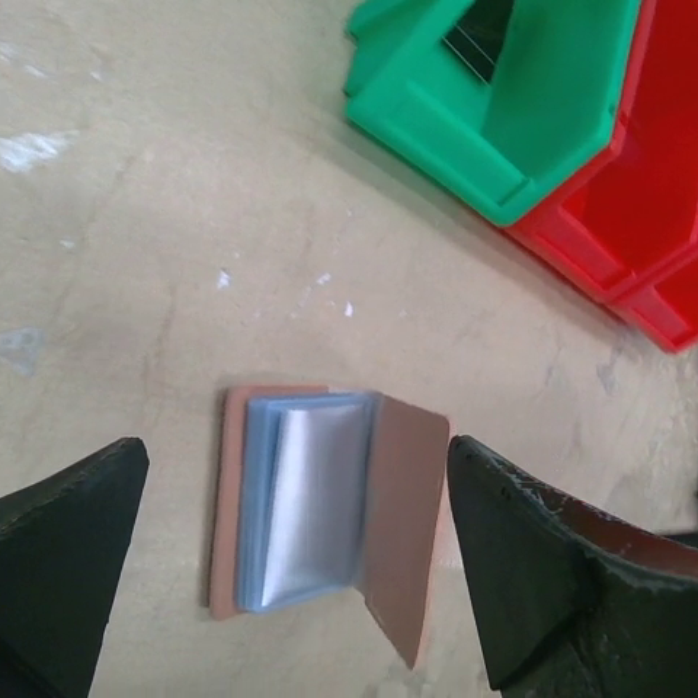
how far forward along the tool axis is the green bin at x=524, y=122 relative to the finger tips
22.5 cm
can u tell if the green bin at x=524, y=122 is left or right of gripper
right
